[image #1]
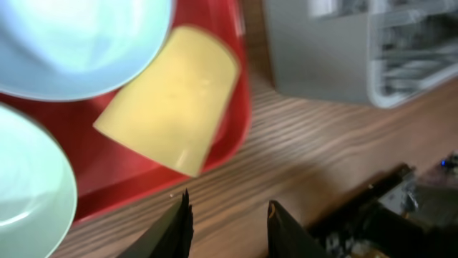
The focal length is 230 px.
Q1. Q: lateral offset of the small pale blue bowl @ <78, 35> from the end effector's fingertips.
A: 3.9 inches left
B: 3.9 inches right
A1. A: 3.9 inches left

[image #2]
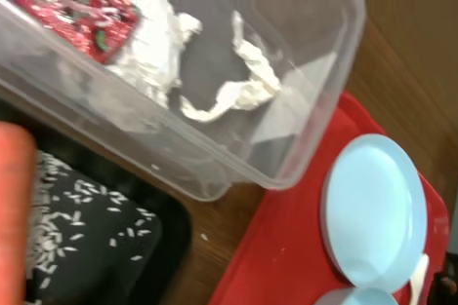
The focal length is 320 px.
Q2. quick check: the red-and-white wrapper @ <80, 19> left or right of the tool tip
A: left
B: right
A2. A: left

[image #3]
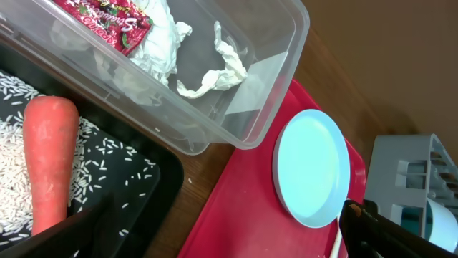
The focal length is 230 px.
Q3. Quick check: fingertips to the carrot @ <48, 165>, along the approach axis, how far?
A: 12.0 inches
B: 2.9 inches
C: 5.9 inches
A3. B: 2.9 inches

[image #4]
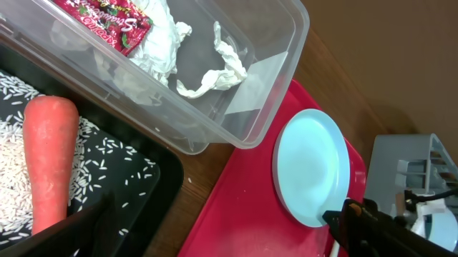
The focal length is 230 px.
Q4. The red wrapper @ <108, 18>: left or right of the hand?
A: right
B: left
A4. B: left

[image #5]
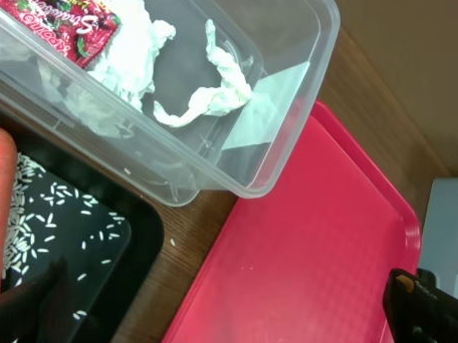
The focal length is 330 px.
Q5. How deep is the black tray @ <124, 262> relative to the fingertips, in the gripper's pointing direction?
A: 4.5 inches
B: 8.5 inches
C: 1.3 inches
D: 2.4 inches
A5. A: 4.5 inches

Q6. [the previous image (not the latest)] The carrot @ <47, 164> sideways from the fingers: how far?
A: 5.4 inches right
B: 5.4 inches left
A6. B: 5.4 inches left

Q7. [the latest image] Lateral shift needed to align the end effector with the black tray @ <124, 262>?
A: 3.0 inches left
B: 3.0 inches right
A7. A: 3.0 inches left

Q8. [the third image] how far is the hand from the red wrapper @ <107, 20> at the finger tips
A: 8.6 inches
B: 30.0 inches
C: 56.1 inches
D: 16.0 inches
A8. A: 8.6 inches

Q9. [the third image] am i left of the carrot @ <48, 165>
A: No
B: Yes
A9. A: No

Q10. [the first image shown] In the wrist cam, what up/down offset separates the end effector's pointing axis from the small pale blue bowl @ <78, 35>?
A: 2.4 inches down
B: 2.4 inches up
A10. B: 2.4 inches up

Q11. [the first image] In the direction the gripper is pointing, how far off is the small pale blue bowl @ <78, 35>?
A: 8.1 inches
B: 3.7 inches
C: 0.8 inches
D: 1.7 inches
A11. B: 3.7 inches

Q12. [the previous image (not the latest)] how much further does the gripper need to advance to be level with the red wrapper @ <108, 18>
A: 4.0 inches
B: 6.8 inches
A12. B: 6.8 inches

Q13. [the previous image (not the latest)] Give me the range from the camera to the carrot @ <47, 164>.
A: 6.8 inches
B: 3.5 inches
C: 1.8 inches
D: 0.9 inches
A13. A: 6.8 inches

